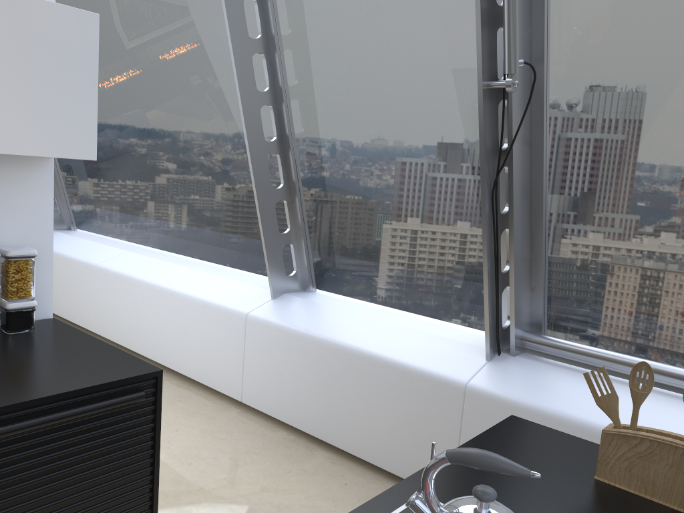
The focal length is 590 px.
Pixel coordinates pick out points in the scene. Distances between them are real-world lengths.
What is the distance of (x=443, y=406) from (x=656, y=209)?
4.15ft

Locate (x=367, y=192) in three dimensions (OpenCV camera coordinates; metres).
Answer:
(0.15, -0.37, 3.41)

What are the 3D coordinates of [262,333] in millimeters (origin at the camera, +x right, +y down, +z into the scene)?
(-481, 469, 3600)

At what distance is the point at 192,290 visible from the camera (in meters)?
4.15

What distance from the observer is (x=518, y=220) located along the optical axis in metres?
2.66

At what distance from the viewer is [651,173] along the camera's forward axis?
2390mm

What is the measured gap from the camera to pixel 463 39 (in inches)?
107

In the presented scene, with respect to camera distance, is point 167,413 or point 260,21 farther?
point 167,413

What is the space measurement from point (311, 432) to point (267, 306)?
840 mm

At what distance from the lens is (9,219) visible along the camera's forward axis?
2.29m

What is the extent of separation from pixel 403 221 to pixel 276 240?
0.90 m

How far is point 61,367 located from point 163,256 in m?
3.20

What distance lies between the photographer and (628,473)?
55.0 inches

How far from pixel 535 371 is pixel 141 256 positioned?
344 centimetres

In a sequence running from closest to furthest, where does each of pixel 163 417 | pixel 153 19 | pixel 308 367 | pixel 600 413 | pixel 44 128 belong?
pixel 44 128, pixel 600 413, pixel 308 367, pixel 163 417, pixel 153 19

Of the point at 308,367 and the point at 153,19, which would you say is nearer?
the point at 308,367

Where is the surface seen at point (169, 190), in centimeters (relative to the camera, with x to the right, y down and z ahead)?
(-139, -54, 478)

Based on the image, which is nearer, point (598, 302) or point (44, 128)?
point (44, 128)

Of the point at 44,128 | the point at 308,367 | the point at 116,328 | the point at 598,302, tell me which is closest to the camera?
the point at 44,128

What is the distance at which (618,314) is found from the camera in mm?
2678

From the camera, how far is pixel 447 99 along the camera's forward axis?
9.44 feet

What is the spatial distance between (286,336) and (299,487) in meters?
0.88

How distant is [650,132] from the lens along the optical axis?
2.34 meters
